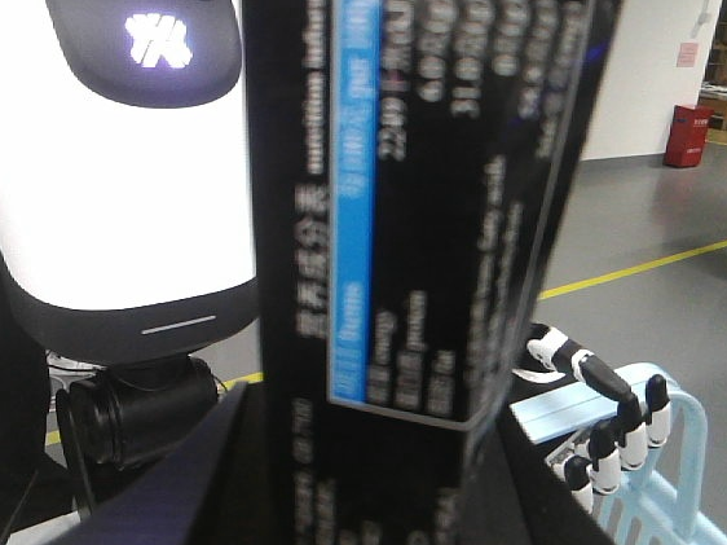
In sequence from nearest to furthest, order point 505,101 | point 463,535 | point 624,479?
point 505,101 → point 463,535 → point 624,479

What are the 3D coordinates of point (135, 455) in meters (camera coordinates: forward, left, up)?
(0.710, 0.251, -0.201)

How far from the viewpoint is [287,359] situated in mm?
66

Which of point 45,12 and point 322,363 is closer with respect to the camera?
point 322,363

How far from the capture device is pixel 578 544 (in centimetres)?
7.3

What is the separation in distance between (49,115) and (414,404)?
555 mm

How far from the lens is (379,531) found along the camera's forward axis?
2.80 inches

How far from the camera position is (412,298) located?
5.9 cm

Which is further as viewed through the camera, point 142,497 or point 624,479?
point 624,479

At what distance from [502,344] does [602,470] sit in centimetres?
33.2

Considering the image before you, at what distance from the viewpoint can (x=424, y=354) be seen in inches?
2.39

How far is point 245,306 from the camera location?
0.669 m

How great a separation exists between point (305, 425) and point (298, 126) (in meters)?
0.031

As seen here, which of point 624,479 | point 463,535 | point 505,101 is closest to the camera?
point 505,101

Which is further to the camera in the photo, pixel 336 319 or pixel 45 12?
pixel 45 12

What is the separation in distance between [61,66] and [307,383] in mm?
544

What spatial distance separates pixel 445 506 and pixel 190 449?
3.8 centimetres

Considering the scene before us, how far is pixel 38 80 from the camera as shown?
52.0 cm

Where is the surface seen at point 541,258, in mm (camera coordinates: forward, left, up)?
(64, -18, 1)

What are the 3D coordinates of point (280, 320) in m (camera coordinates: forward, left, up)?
(0.065, 0.008, -0.005)

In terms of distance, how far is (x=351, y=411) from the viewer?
6.5 centimetres

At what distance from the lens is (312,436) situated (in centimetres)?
6.8
